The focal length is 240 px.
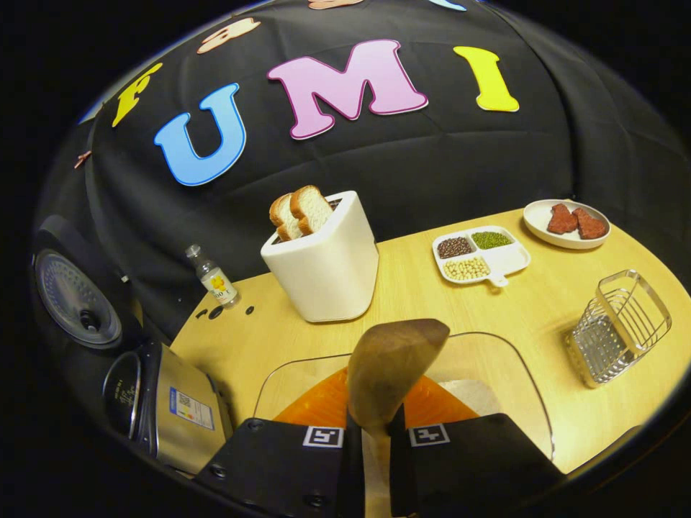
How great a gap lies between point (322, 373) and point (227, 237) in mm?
517

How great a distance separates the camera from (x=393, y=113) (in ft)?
1.501

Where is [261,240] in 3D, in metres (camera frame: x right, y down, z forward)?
(-0.239, -0.059, 0.626)

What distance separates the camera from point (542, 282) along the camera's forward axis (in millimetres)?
256

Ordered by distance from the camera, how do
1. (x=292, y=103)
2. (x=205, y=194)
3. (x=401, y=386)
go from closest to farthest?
(x=401, y=386)
(x=292, y=103)
(x=205, y=194)

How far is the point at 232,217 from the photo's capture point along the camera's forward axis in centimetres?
58.3

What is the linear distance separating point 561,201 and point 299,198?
58.2 centimetres

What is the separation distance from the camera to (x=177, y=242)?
1.966ft

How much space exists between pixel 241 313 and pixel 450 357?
456 millimetres

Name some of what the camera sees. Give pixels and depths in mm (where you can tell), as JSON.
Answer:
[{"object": "clear container", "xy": [487, 360]}, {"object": "wooden spoon", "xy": [389, 371], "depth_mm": 74}, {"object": "wire chopstick holder", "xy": [620, 327]}]

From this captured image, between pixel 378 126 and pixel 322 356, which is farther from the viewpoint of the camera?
pixel 378 126

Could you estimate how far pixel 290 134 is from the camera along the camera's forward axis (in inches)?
18.89

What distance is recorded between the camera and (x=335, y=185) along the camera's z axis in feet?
1.832

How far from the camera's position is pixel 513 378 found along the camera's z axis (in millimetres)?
170

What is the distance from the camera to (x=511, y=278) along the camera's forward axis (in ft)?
0.968

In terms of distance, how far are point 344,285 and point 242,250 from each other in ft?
1.456

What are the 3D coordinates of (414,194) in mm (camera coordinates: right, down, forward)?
(178, -195, 572)

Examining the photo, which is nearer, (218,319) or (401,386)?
(401,386)
